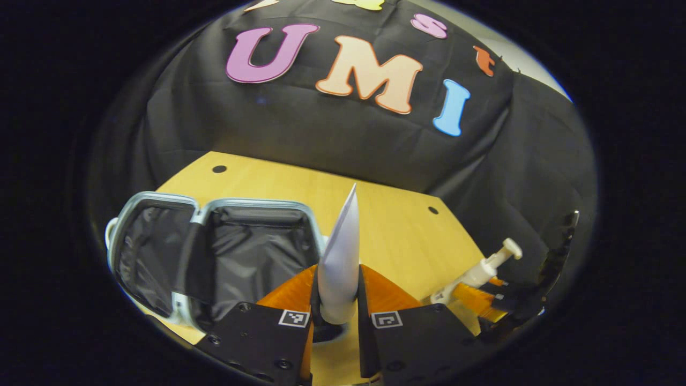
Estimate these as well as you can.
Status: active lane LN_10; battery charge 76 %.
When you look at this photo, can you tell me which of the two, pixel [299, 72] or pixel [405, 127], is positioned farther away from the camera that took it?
pixel [405, 127]
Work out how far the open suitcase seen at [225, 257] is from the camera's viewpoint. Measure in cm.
24.7 centimetres
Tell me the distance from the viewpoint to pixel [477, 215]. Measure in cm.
65.7 centimetres
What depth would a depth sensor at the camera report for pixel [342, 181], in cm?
65.6 centimetres
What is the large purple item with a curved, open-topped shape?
It is a letter U.
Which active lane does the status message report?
LN_10
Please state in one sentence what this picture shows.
The picture shows a gripper with a pointed silver object between its fingers, above a light wooden table holding an open case, with colourful letters on a black cloth behind.
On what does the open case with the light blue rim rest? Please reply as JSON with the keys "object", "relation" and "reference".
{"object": "open case with light blue rim", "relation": "on", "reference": "light wooden table"}
